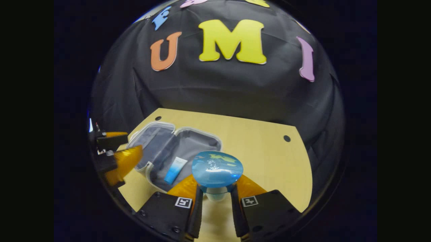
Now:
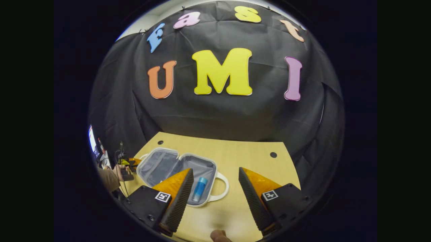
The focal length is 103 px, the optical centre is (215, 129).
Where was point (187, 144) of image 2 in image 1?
[188, 119]
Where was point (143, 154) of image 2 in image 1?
[136, 131]
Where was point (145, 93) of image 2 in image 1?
[145, 68]
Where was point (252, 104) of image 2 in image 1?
[265, 74]
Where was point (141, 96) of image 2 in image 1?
[142, 71]
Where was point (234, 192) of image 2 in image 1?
hidden
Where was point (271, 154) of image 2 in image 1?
[284, 137]
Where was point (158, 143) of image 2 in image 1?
[155, 119]
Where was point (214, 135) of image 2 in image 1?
[220, 110]
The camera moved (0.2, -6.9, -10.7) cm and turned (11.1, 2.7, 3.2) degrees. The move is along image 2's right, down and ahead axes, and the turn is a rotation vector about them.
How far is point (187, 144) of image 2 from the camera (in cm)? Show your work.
Same point in image 1: (188, 119)
Lens distortion: small
With the camera's turn undone = (188, 119) rotated by (-11.1, -2.7, -3.2) degrees = (183, 141)
Parallax in x = 183 - 187 = -4 px, too small to triangulate
Depth ≈ 68.9 cm
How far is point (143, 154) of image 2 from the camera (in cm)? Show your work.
Same point in image 1: (136, 131)
Lens distortion: too large to triangulate
Depth ≈ 59.3 cm
